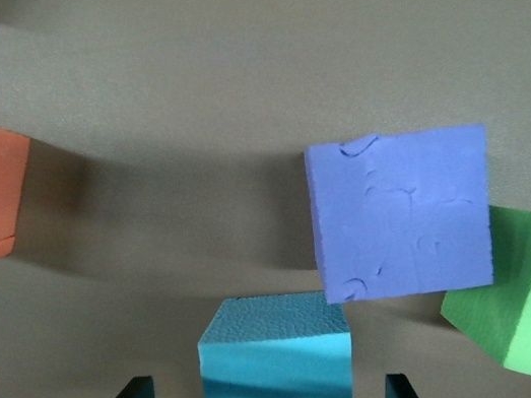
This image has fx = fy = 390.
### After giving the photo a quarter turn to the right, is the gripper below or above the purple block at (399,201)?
above

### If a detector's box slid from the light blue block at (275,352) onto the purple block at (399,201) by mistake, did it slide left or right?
right

